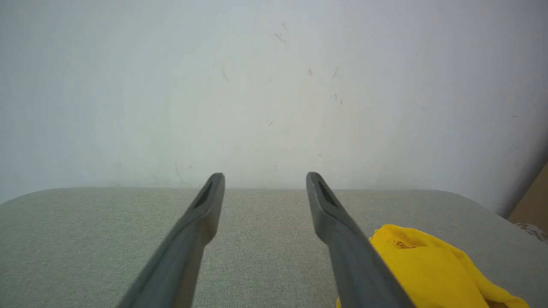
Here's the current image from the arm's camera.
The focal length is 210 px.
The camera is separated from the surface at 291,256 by 288 mm.
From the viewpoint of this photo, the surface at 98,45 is 422 mm away.
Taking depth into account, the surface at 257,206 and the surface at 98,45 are 466 mm apart.
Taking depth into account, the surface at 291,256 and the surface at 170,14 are 502 mm apart.
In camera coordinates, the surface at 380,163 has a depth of 658 mm.
